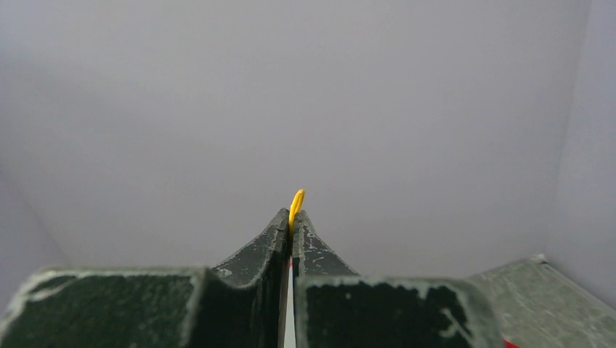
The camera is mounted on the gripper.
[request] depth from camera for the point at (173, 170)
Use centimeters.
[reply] 61.5 cm
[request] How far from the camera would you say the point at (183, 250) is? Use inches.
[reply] 27.2 in
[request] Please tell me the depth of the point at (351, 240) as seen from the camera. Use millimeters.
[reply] 783 mm
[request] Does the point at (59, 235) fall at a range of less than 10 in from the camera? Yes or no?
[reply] no
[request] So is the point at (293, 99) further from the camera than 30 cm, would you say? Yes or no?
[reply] yes
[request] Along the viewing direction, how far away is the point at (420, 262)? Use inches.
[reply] 34.0 in
